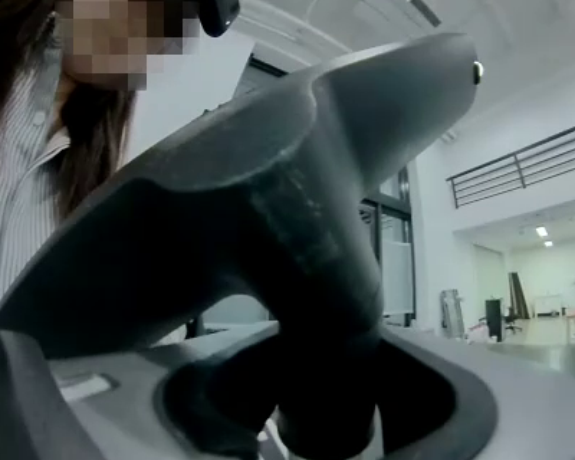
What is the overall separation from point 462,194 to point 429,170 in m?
0.985

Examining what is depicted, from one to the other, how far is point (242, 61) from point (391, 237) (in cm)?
387.1

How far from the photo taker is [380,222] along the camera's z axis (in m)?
3.313

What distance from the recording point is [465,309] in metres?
3.587

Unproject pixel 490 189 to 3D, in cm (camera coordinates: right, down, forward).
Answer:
(409.1, -81.2, 318.9)

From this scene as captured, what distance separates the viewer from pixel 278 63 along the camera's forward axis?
10.176ft

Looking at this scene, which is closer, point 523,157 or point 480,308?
point 523,157

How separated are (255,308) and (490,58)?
6.061 m

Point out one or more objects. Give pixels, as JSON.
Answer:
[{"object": "floor nozzle", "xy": [286, 209]}]

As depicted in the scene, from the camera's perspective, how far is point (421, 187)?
368.4cm

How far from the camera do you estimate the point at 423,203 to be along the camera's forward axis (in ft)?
11.804

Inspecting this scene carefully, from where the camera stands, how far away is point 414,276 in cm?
348.4

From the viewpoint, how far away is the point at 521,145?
2.579 meters

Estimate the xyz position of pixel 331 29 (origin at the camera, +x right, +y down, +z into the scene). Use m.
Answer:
(0.601, -3.449, 2.840)

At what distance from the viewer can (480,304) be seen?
3945 mm

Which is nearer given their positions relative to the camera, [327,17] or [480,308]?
[327,17]

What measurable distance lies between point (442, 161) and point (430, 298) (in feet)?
10.850
